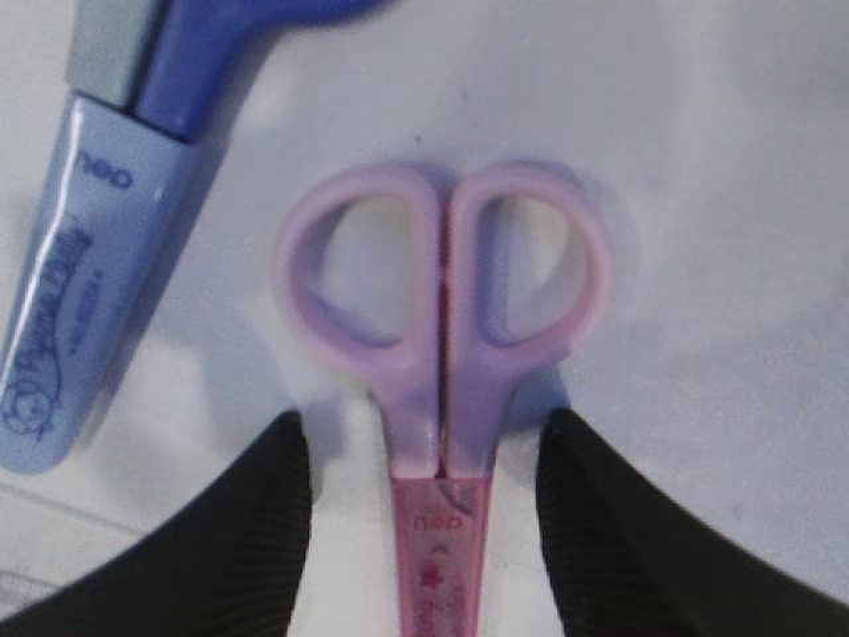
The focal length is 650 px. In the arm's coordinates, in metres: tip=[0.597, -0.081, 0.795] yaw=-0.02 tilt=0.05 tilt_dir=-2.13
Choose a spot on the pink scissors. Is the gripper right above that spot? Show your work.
Pink scissors: at (445, 332)
Spot straight below the gripper: (421, 430)
Offset right in the image ~ 0.005 m
Offset up in the image ~ 0.022 m
Image right, in the arm's axes = (cos(yaw), sin(yaw)) = (cos(-0.02), sin(-0.02)) = (1.000, -0.020)
Image up, in the arm's axes = (-sin(yaw), cos(yaw)) = (0.020, 1.000)
Move = offset right * image right + offset up * image up = 0.005 * (1.000, -0.020) + 0.022 * (0.020, 1.000) = (0.005, 0.022) m
New position = tip + move = (0.597, -0.081) + (0.005, 0.022) = (0.602, -0.059) m
Distance to move = sqrt(0.005**2 + 0.022**2) = 0.023 m
Lined up (within 0.02 m)? 0.023 >= 0.02, so no
